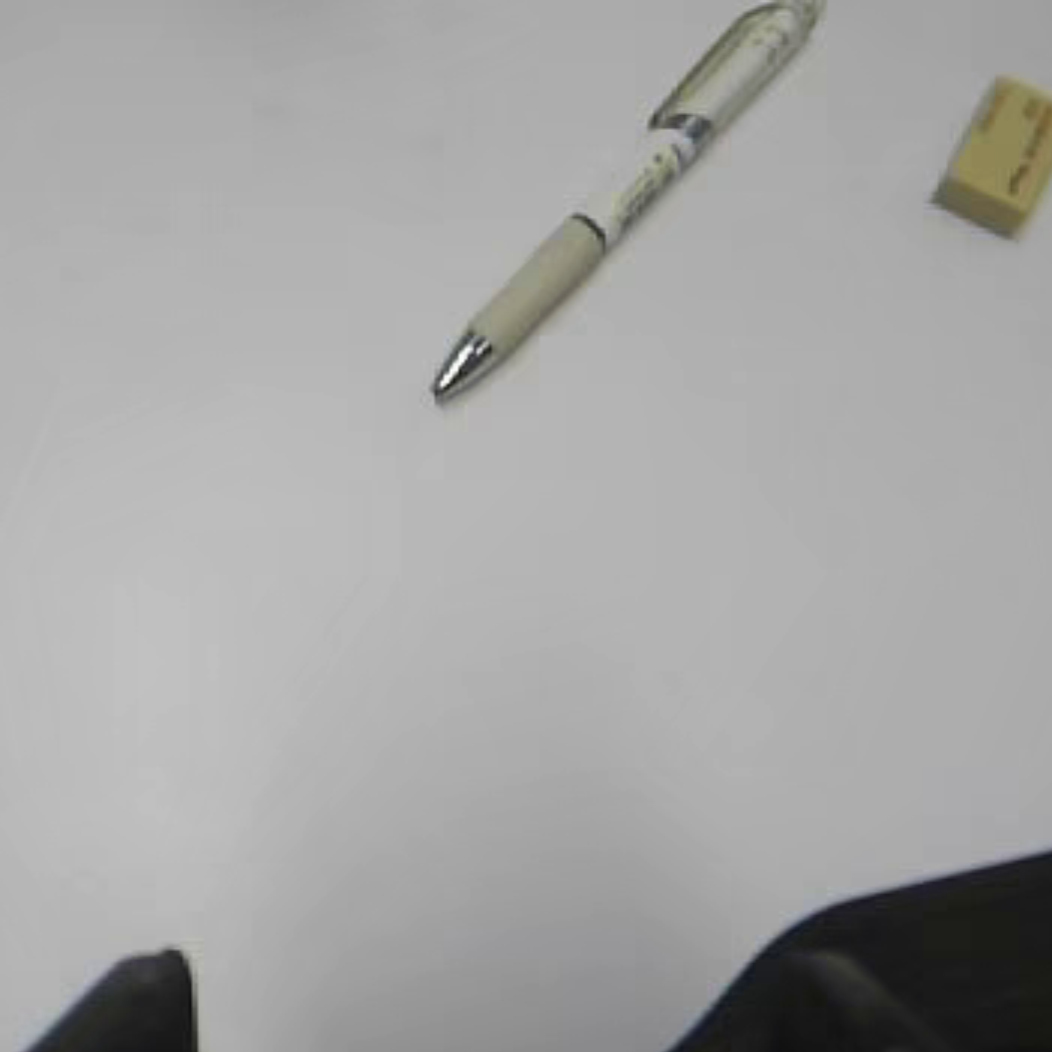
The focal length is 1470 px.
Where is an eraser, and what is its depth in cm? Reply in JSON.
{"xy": [1014, 142], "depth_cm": 34.7}
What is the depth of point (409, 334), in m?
0.34
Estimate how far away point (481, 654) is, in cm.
32.0
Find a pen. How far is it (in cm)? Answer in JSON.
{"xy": [678, 133], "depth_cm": 34.8}
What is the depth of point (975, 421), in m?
0.34
